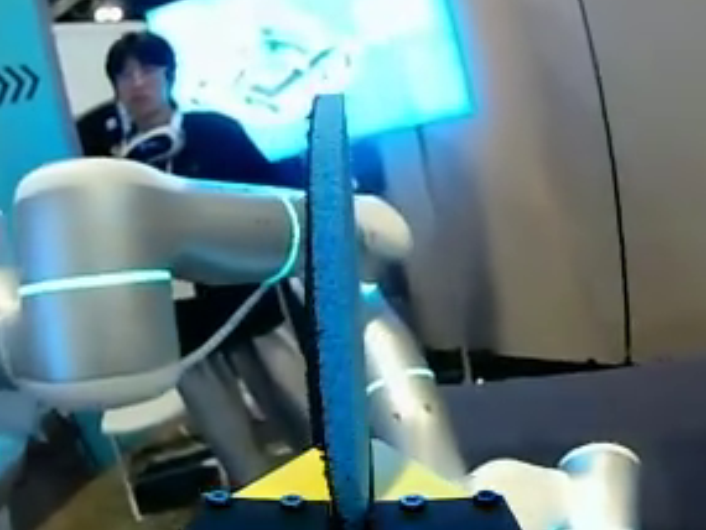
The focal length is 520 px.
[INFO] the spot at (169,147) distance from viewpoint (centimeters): 131
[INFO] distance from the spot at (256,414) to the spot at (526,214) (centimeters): 123
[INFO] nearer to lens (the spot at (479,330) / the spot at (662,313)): spot at (662,313)
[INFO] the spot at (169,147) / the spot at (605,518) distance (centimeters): 128
